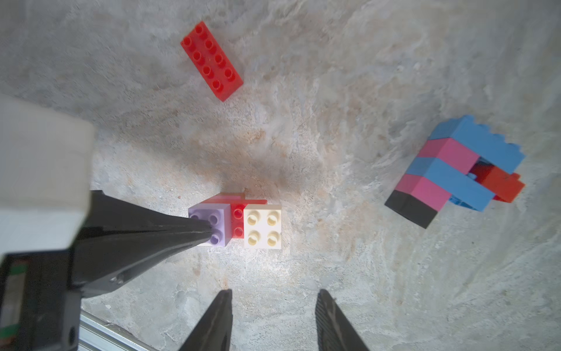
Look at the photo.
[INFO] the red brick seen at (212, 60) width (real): 3.2 cm
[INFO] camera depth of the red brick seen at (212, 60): 20.4 cm
